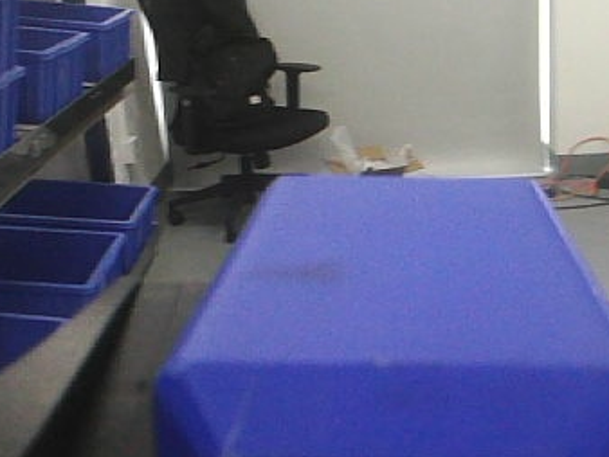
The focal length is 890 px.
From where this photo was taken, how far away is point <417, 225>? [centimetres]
9.9 cm
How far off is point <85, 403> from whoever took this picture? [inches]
3.5 in
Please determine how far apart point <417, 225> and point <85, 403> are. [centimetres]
3.9 cm
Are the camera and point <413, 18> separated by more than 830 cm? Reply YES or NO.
NO
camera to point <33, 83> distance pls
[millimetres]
1842 mm
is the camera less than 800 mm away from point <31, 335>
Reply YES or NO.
NO
